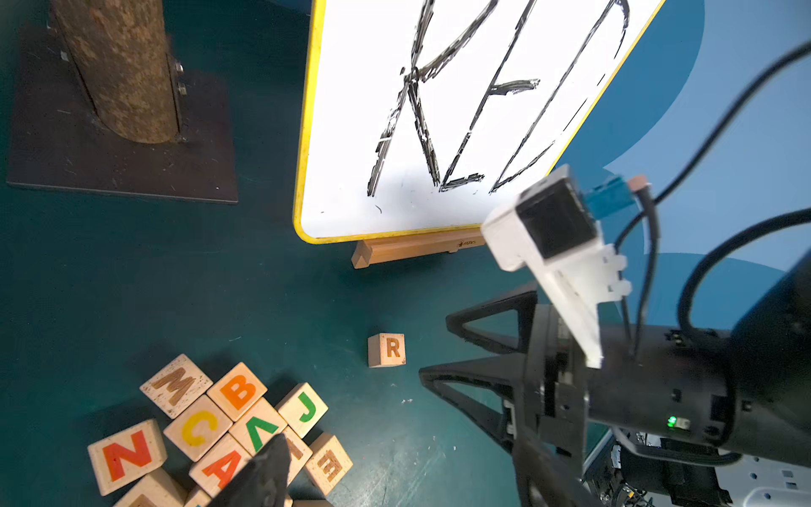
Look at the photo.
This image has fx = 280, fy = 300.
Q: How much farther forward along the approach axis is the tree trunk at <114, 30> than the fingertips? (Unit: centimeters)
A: Around 15.2 cm to go.
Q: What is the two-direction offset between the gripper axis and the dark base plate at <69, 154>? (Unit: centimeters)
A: Shift 25.5 cm left and 6.8 cm up.
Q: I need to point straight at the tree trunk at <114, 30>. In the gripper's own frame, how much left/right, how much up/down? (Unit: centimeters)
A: You'd move 17.1 cm left and 13.4 cm up.
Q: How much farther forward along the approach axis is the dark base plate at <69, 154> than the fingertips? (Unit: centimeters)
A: Around 17.3 cm to go.
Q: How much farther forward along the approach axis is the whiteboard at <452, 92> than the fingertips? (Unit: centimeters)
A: Around 19.8 cm to go.
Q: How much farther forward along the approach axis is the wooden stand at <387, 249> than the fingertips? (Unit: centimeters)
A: Around 20.3 cm to go.
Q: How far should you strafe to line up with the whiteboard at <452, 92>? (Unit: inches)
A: It comes to 1.6 in right.
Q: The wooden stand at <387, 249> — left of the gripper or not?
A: Yes
